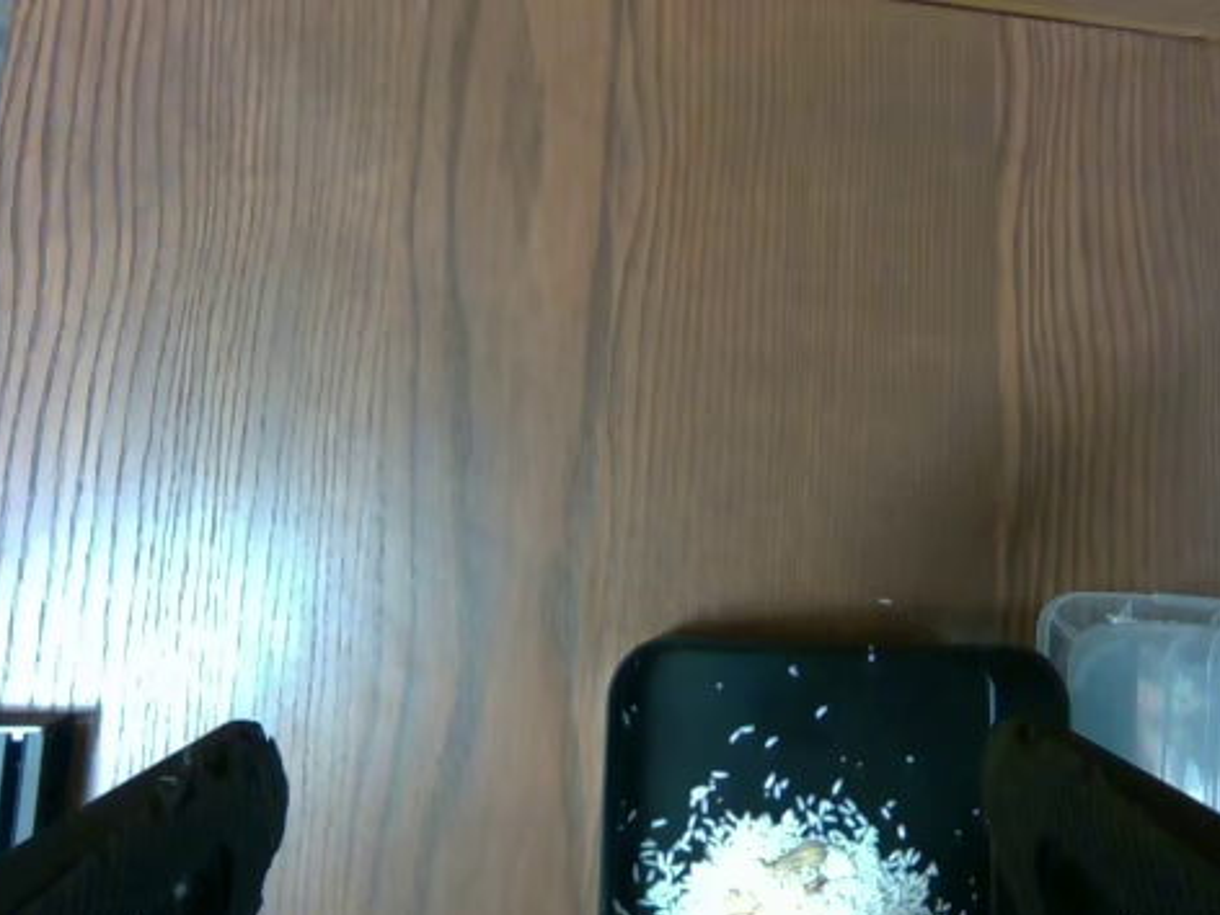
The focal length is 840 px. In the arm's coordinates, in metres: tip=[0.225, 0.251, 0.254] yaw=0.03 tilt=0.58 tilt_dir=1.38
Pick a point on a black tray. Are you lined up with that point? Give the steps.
Black tray: pixel (916, 701)
Going straight down, the gripper lands at: (535, 614)
Gap right in the image ≈ 0.168 m
Gap up in the image ≈ -0.038 m
Image right, in the arm's axes = (cos(yaw), sin(yaw)) = (cos(0.03), sin(0.03)) = (1.000, 0.030)
Image up, in the arm's axes = (-sin(yaw), cos(yaw)) = (-0.030, 1.000)
Move = gap right * image right + gap up * image up = 0.168 * (1.000, 0.030) + (-0.038) * (-0.030, 1.000) = (0.169, -0.033) m
New position = tip + move = (0.225, 0.251) + (0.169, -0.033) = (0.394, 0.218) m
Distance to move = sqrt(0.169^2 + (-0.033)^2) = 0.172 m
Lined up (within 0.02 m)? 0.172 >= 0.02, so no
